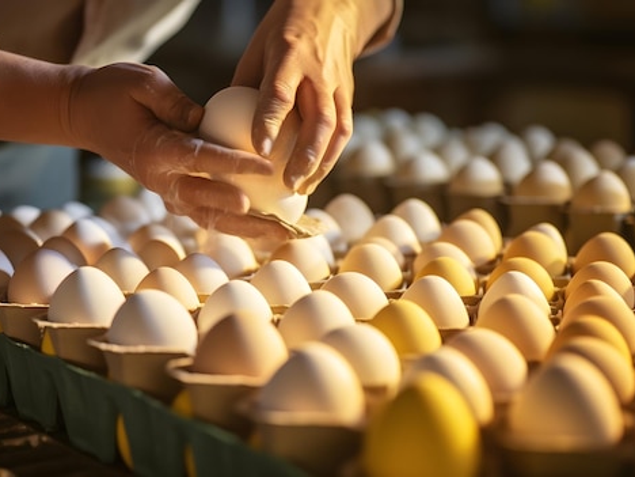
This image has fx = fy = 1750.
**Can you estimate how far the cream colored egg located at (238, 136) is from the carton cup located at (217, 396)?**
0.209 m.

**Can you estimate how far the yellow egg located at (566, 409) is from pixel (436, 303)?**
0.151 m.

**Can you estimate how far pixel (107, 128) is from pixel (219, 108)?**
0.061 m.

**Tell me which of the carton cup located at (217, 396) and the cream colored egg located at (238, 136) sits nearer to the lens.**
The carton cup.

**Camera-wise, the yellow egg located at (566, 409) or pixel (219, 108), which is closer?**
The yellow egg located at (566, 409).

**Guess how far pixel (274, 230) is from the lens.**
0.964 m.

**I'm checking: pixel (436, 303) further than 0.51 m from the camera?**
Yes.

